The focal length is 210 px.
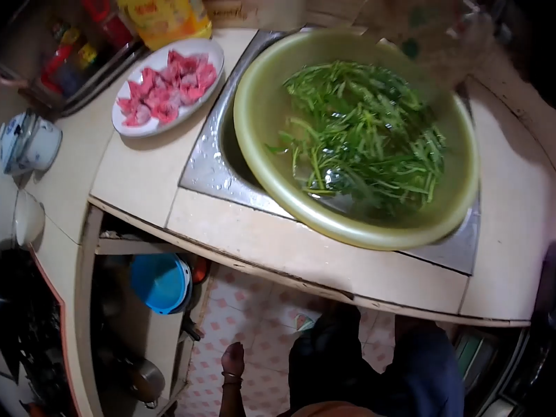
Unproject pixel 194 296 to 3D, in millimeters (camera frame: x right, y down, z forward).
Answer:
(-450, 475, 1023)

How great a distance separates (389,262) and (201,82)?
1.050 ft

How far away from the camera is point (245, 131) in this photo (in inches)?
9.65

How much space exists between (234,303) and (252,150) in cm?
98.3

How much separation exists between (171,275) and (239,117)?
31.13 inches

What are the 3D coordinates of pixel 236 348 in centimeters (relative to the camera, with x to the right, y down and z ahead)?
(-11.3, 39.4, 50.1)

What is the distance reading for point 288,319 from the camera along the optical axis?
1.002 metres

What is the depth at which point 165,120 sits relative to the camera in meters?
0.238

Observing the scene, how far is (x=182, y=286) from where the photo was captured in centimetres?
70.9

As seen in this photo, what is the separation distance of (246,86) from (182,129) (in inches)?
4.18

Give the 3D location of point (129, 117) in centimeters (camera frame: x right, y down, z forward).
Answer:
(-21.7, -13.9, 23.8)

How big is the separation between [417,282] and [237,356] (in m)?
0.501

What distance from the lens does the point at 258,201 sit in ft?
0.763

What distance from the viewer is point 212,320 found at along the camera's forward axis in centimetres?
101.0

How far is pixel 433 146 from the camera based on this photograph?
0.276 m

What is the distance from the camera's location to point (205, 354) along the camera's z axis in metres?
0.979

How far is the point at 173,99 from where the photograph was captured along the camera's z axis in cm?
23.7

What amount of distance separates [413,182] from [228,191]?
0.860ft
